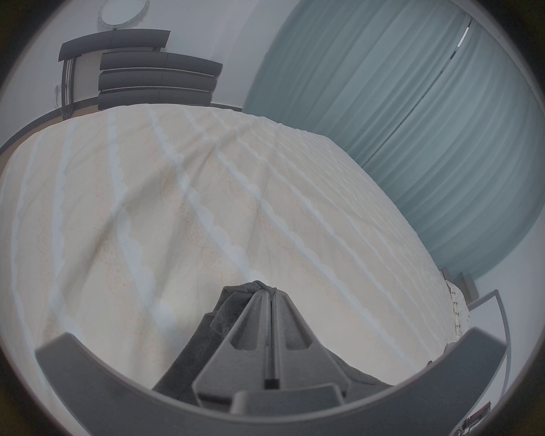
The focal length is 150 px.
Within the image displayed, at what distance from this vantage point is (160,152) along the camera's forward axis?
161mm

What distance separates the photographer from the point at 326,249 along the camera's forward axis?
199 mm

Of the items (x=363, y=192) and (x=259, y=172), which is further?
(x=363, y=192)

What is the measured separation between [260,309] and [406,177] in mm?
1371

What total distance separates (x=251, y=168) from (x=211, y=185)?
0.082 meters

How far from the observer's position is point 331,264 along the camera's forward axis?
0.184 meters

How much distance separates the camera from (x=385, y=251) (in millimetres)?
296

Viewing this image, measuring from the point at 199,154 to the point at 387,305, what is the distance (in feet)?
1.277

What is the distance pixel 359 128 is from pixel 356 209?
1.104 meters

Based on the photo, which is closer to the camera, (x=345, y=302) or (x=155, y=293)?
(x=155, y=293)

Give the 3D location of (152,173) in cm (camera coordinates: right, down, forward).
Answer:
(-13.9, -5.1, 13.6)

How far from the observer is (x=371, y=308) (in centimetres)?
17.0

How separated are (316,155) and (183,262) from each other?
0.501 meters

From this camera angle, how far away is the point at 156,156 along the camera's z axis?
154 mm

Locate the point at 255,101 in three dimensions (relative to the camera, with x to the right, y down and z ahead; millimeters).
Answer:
(-226, -1510, 1584)

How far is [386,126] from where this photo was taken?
0.848 metres

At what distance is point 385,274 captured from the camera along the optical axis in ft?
0.779

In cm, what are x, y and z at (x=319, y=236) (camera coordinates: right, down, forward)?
(6.8, 2.6, 20.7)

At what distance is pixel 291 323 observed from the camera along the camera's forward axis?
0.197 ft

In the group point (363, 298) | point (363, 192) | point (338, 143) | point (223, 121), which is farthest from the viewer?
point (338, 143)

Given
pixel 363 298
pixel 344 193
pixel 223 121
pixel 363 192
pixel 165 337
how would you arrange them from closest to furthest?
1. pixel 165 337
2. pixel 363 298
3. pixel 223 121
4. pixel 344 193
5. pixel 363 192

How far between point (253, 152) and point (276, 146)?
105 millimetres

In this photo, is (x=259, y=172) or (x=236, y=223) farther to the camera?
(x=259, y=172)
